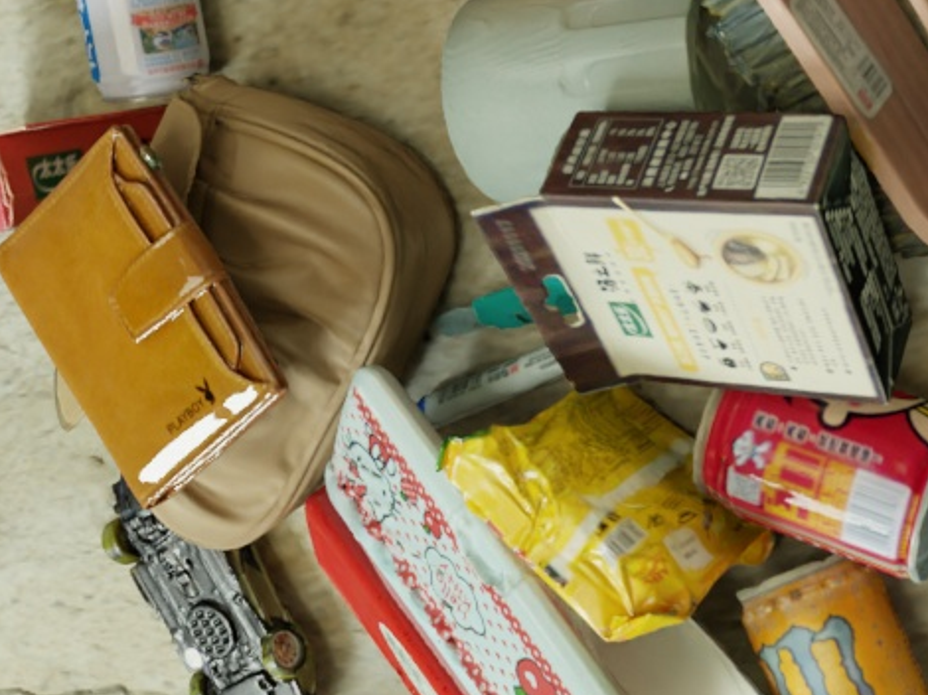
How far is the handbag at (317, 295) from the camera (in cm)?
80.0
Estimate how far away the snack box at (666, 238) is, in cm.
64.6
